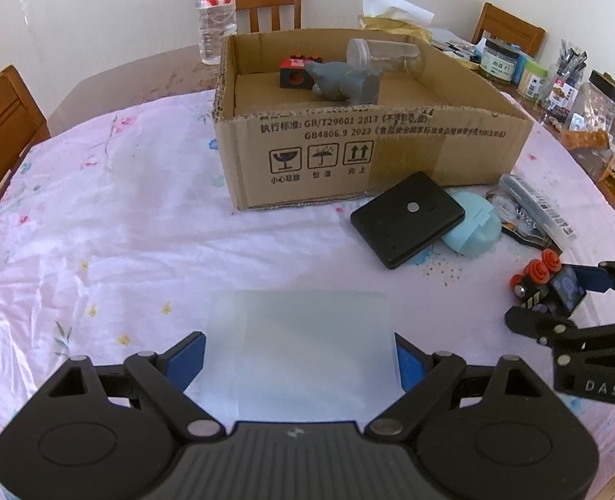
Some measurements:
Prompt: depth of the surface at x=38, y=251
Measure in centimetres. Return JSON.
Response: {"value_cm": 19.3}

Prompt: The surface at x=341, y=145 or the surface at x=279, y=109, which one's closer? Return JSON.
Response: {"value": "surface at x=341, y=145"}

Prompt: What depth would a depth sensor at the camera report for the surface at x=186, y=244, in centimetres? Return JSON.
Response: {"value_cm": 20.1}

Prompt: Need the closer of the surface at x=415, y=56 and the surface at x=416, y=179 to the camera. Return JSON.
Response: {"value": "surface at x=416, y=179"}

Prompt: I'd like the distance from the camera to the surface at x=61, y=289. Measure in centimetres. Return JSON.
Response: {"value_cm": 17.3}

Prompt: Please estimate how far the surface at x=279, y=109 lies from the surface at x=38, y=251. Measure in centimetres. Return JSON.
Response: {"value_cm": 26.3}

